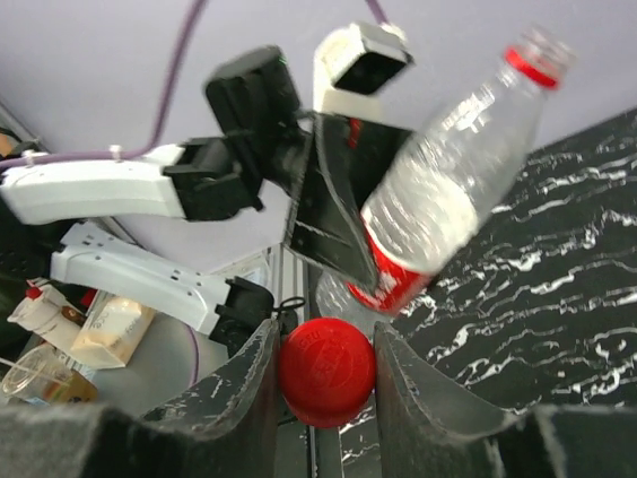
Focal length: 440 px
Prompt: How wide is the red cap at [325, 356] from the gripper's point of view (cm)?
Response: 2.1

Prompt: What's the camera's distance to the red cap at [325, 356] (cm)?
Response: 12.5

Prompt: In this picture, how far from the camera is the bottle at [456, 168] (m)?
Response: 0.235

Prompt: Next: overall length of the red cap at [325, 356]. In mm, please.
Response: 31

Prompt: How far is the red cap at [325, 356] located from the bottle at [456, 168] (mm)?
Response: 152

